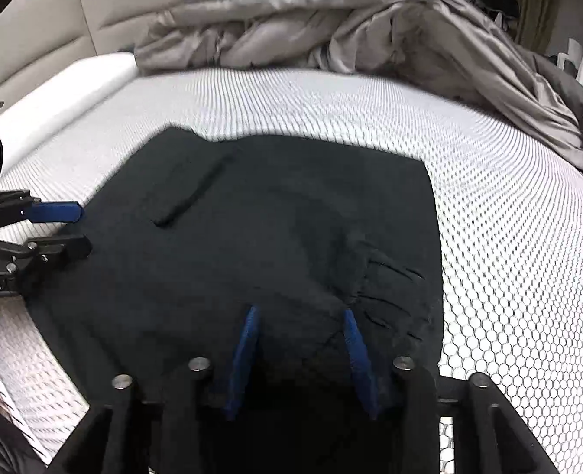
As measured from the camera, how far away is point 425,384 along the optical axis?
2.35 inches

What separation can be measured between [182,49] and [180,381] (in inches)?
29.30

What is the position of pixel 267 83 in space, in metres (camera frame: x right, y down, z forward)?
(-0.050, -0.316, 0.485)

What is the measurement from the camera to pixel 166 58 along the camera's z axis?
549mm

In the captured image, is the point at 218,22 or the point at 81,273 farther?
the point at 218,22

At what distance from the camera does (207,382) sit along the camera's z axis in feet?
0.214

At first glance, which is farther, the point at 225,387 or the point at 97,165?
the point at 97,165

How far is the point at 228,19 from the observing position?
1.477 ft

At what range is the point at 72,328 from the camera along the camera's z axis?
12.1 centimetres

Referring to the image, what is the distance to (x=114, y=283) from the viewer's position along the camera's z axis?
0.472 ft

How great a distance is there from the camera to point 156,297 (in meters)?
0.139

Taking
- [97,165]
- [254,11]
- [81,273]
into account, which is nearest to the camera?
[81,273]

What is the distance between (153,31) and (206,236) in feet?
2.324

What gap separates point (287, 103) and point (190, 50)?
14.60 inches

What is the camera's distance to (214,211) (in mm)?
184

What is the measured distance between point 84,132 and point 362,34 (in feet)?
2.095

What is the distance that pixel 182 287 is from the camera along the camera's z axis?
0.144 meters

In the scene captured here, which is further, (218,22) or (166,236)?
(218,22)

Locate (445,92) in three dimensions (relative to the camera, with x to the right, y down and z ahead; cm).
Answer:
(38.8, -36.8, 52.4)

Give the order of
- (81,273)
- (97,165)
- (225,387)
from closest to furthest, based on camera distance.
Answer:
(225,387), (81,273), (97,165)

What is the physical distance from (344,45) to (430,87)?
24.2 centimetres

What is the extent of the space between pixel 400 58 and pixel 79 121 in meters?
0.805

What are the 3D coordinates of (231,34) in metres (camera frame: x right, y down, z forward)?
(-0.144, -0.481, 0.487)
